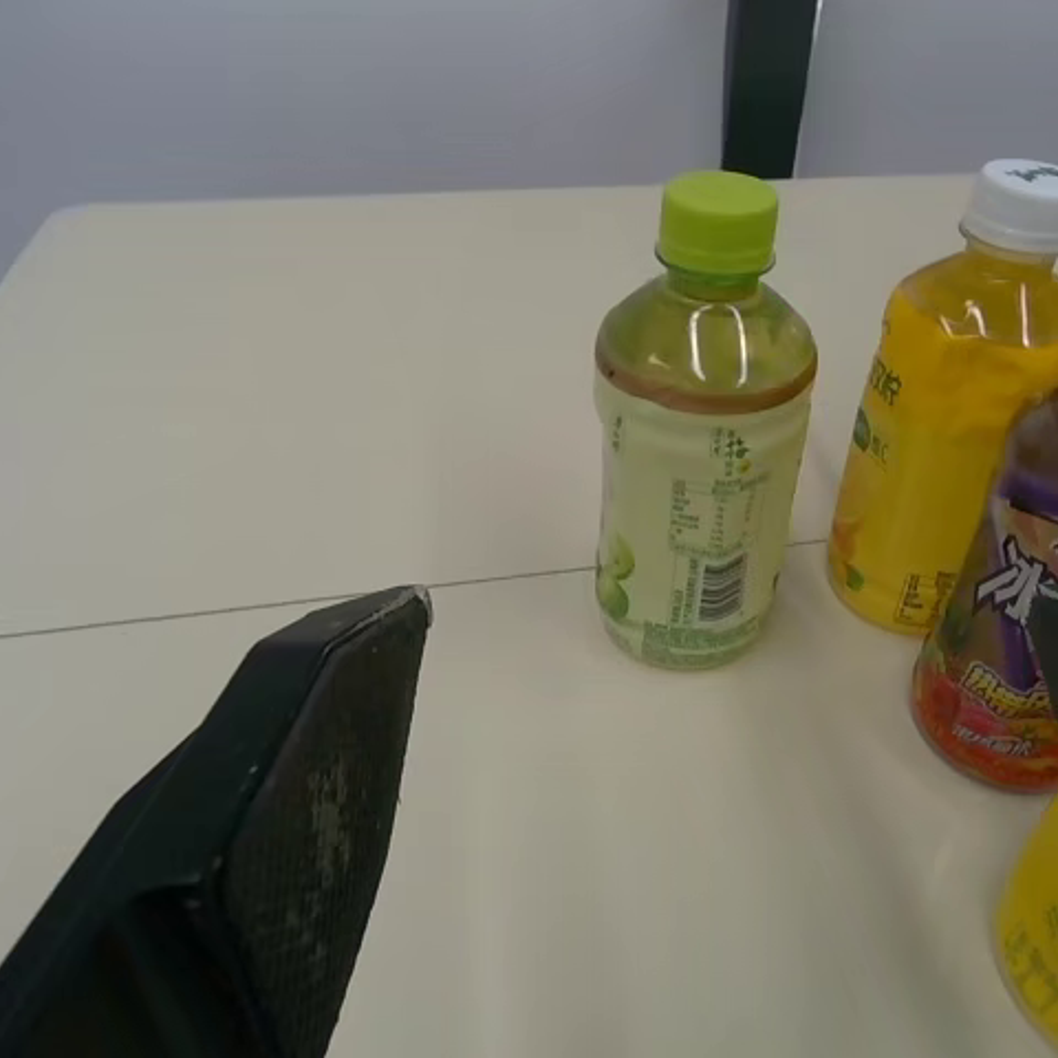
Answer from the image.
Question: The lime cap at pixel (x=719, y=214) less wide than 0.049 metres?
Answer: Yes.

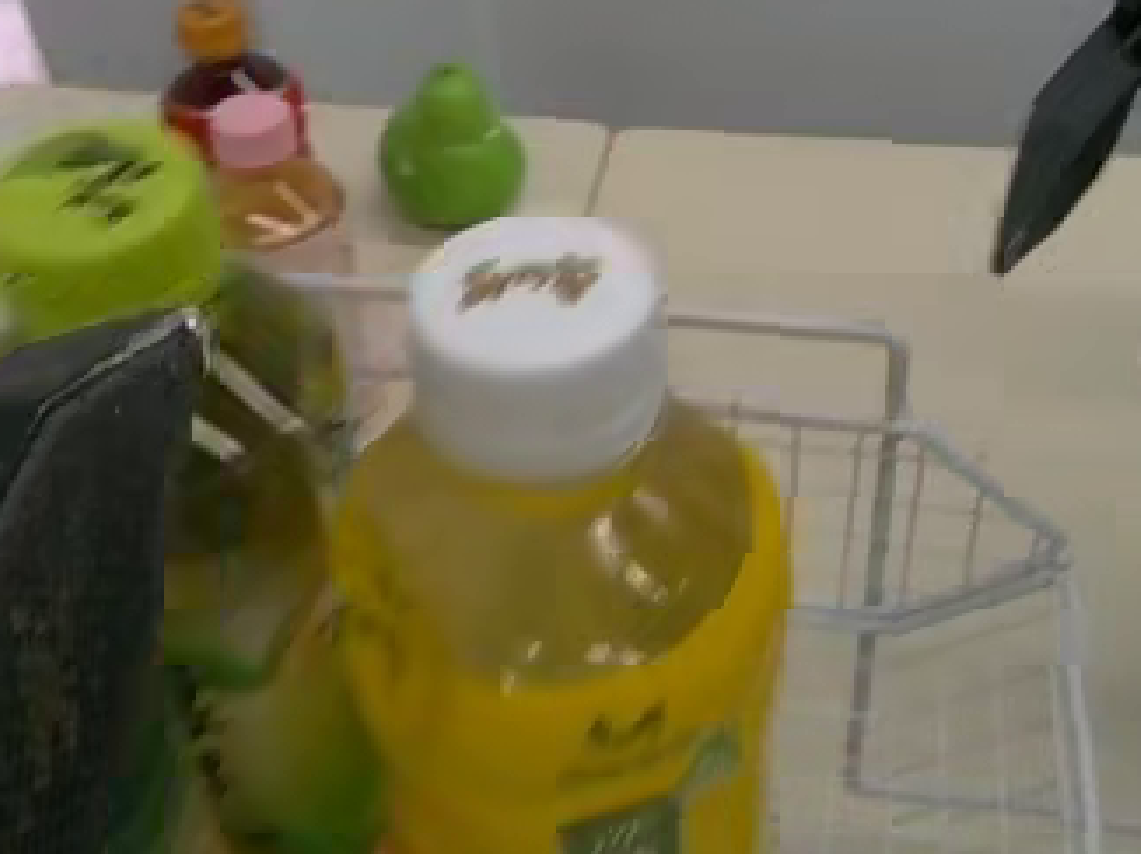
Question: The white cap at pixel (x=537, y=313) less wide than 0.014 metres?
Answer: No.

